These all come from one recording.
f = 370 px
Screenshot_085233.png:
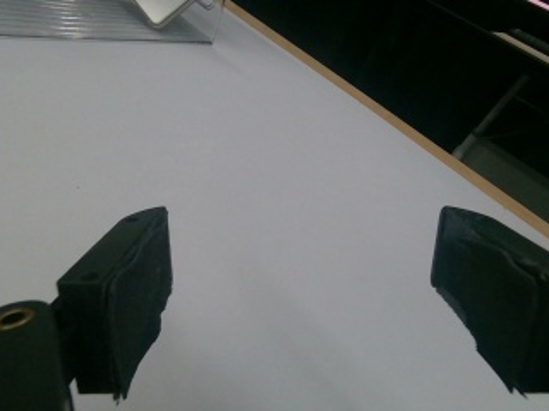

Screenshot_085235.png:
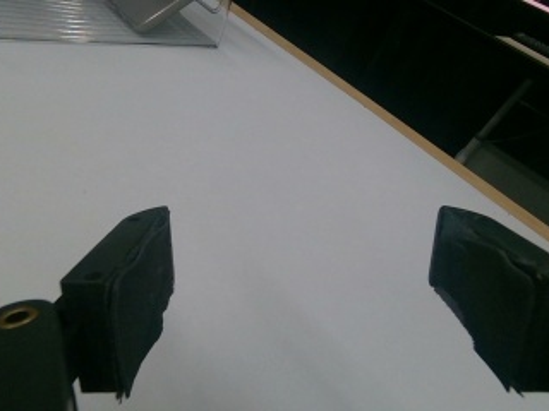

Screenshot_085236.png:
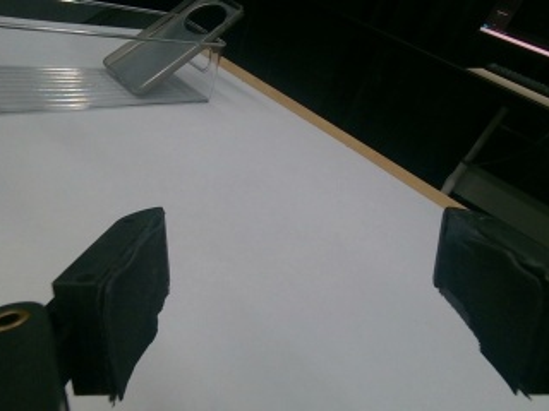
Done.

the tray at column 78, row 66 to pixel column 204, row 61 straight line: 13.9cm
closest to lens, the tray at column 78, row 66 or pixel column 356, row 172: the tray at column 78, row 66
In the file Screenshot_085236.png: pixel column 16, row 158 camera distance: 26.8cm
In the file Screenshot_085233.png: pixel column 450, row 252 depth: 9.1cm
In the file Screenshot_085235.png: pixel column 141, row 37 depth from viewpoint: 36.3cm
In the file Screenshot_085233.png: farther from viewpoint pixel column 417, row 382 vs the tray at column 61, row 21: the tray at column 61, row 21
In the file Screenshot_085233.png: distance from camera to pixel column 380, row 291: 22.7cm
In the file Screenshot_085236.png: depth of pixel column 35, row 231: 22.1cm
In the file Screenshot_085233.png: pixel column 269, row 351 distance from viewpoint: 17.2cm
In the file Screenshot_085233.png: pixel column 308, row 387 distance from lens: 16.6cm
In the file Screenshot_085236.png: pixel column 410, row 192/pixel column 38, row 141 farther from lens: pixel column 410, row 192
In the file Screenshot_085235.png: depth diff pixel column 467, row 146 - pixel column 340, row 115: 117.6cm
